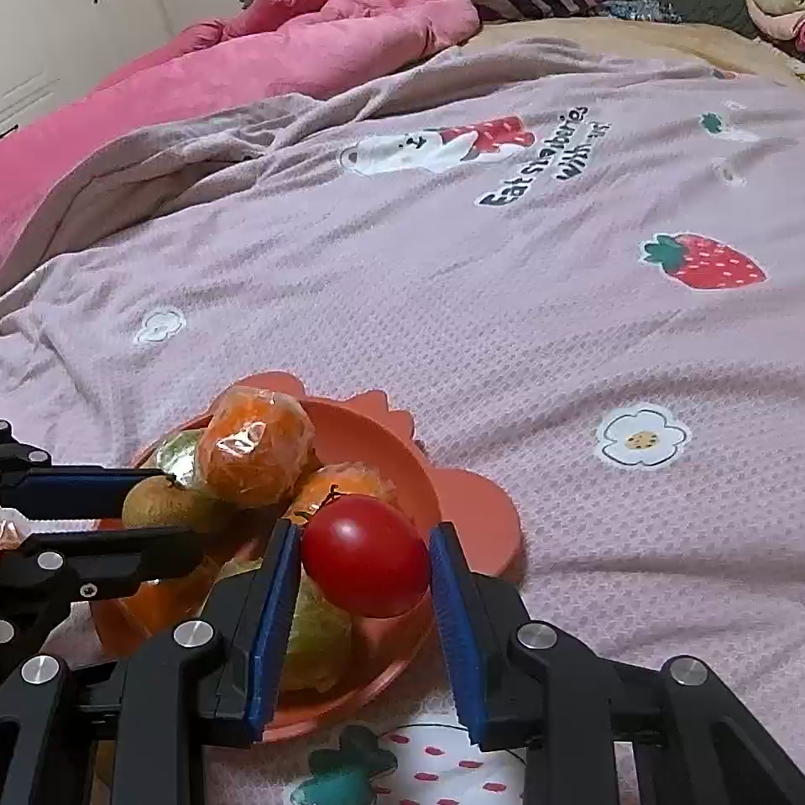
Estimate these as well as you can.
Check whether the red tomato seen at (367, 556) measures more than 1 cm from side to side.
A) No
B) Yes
B)
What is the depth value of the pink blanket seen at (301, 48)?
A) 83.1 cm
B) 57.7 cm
B)
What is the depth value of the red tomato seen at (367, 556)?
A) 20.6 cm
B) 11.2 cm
B)
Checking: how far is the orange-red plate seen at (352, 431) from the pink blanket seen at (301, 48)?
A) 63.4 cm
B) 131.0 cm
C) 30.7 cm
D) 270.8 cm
A)
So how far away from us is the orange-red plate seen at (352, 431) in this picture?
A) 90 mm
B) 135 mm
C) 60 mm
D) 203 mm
D)
